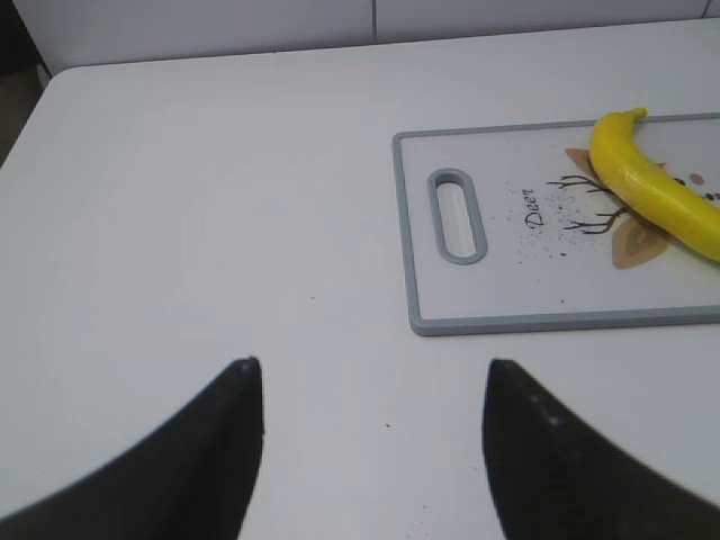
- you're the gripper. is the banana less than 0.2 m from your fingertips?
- no
